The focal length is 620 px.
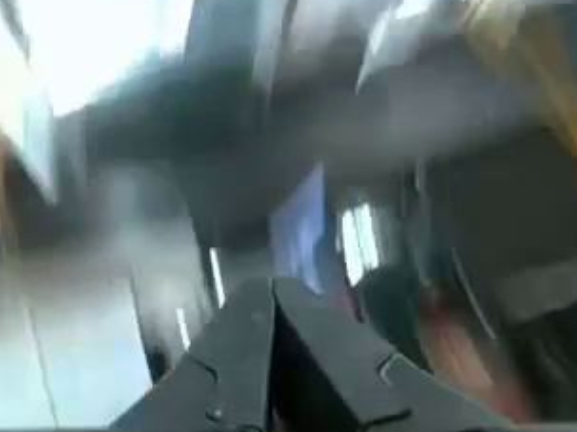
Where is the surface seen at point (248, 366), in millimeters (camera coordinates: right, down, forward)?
(-5, 17, 72)

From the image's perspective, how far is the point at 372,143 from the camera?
7.930 feet

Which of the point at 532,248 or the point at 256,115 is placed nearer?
the point at 256,115

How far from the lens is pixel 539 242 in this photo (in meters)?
2.619

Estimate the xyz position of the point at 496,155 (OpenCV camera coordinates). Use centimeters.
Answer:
(84.8, -25.5, 267.7)

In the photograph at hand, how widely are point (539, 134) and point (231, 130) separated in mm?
1369

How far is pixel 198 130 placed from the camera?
83.26 inches

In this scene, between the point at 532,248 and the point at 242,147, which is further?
the point at 532,248

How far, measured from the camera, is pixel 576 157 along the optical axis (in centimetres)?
271.7

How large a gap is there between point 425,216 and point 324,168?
0.541 meters

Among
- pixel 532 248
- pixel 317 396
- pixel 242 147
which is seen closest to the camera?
pixel 317 396

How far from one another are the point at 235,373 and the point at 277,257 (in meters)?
2.081

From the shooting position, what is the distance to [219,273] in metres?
2.054

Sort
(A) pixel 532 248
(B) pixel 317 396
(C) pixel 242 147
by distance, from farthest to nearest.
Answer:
(A) pixel 532 248
(C) pixel 242 147
(B) pixel 317 396

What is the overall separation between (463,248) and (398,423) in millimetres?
2619

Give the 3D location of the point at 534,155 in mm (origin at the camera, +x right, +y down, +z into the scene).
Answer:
(1010, -256, 2706)

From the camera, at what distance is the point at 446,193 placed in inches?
102.85

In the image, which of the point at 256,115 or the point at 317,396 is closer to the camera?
the point at 317,396

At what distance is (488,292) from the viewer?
255.6cm

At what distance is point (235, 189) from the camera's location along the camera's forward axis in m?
2.123

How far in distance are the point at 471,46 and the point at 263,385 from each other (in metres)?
2.542

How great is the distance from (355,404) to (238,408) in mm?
12

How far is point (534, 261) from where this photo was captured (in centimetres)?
259.9
